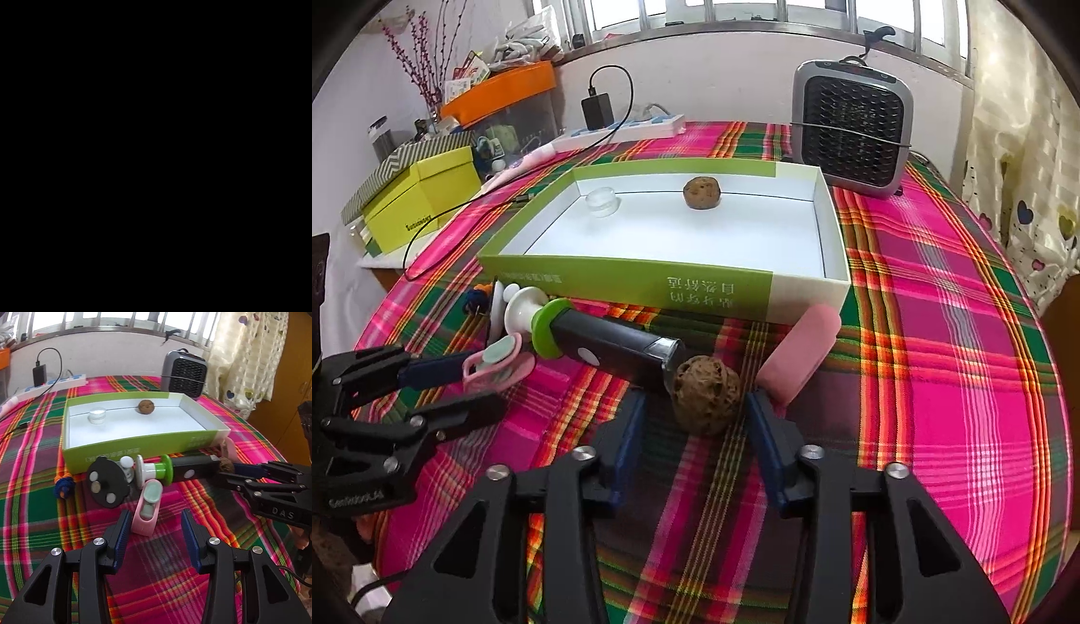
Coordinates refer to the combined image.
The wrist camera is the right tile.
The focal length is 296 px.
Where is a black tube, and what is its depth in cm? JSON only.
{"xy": [619, 348], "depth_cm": 12.4}
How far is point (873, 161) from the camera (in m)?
0.203
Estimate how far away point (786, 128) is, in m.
0.413
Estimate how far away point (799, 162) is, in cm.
24.9
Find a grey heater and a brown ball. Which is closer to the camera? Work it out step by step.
Grey heater: pixel (855, 127), depth: about 19.1 cm
Brown ball: pixel (707, 401), depth: about 10.7 cm
Depths: 10.7 < 19.1
Answer: brown ball
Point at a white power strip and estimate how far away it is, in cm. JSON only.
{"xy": [624, 130], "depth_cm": 40.2}
